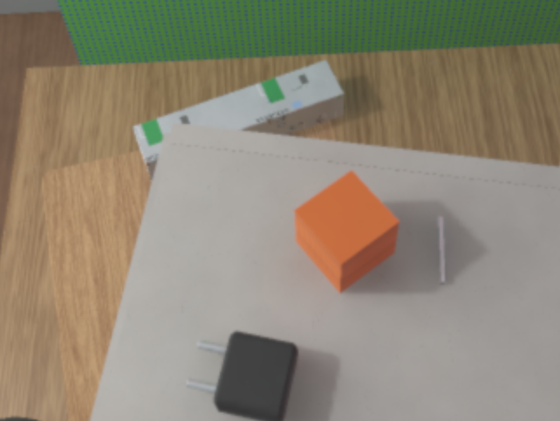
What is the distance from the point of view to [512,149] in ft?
2.972

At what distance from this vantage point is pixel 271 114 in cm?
88.6

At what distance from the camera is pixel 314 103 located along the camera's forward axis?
89.1 centimetres

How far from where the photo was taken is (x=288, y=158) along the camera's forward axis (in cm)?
52.1

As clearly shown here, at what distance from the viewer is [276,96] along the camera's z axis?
0.895m

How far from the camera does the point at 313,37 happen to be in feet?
4.009

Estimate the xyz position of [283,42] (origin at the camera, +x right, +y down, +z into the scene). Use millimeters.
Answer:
(5, -220, 1230)

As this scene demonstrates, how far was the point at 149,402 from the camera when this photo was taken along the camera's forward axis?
0.464 m

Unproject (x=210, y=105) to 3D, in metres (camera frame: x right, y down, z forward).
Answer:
(-0.066, -0.100, 0.894)

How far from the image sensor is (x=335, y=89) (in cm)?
89.6
